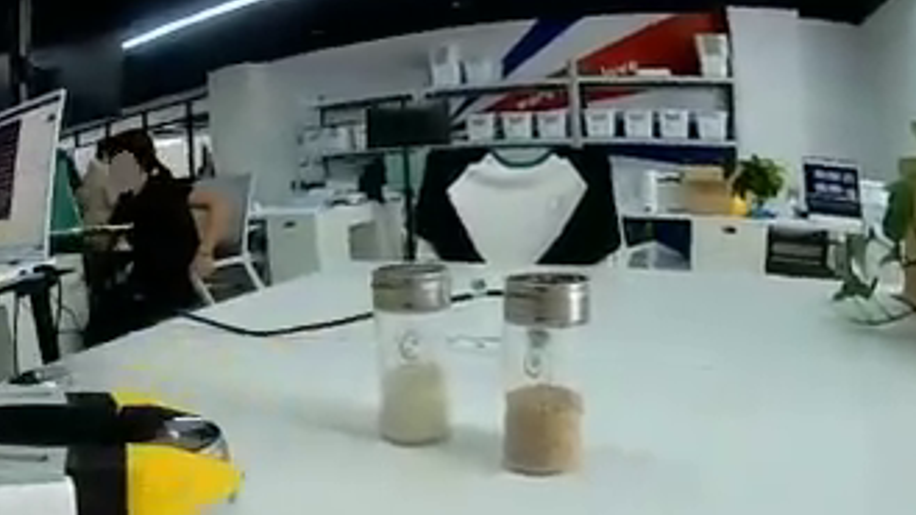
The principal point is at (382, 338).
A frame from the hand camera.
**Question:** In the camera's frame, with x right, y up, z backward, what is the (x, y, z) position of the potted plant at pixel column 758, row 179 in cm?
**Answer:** (198.5, 77.0, -247.2)

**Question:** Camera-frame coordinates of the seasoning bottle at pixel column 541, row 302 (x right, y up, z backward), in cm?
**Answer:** (9.8, 1.6, -33.0)

